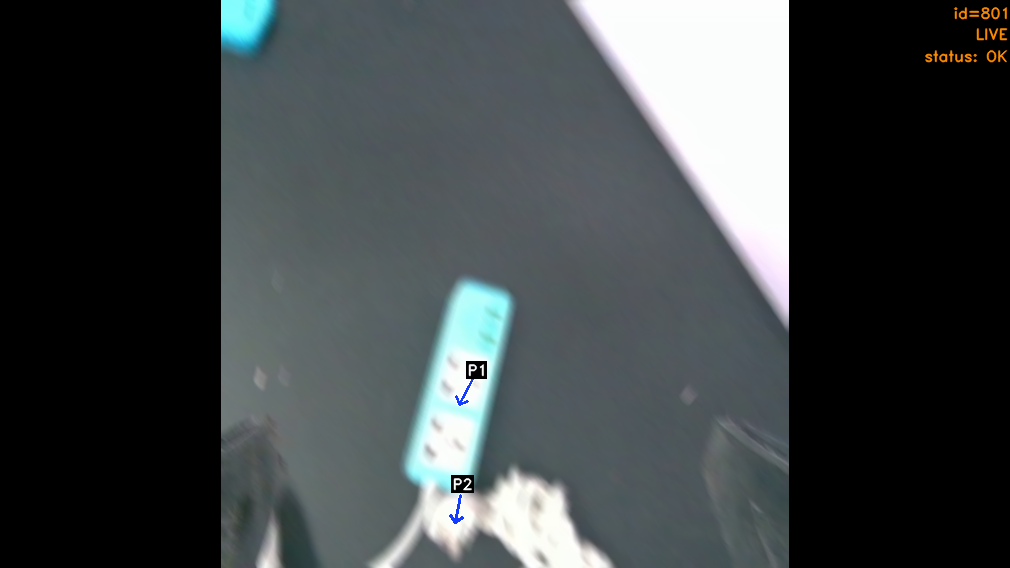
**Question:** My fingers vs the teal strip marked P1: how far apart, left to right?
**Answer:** Left: 0.024 meters.

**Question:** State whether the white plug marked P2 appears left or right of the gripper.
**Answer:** Left.

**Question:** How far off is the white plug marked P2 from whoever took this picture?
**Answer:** 0.333 meters.

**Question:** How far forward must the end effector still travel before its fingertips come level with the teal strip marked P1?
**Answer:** 0.210 meters.

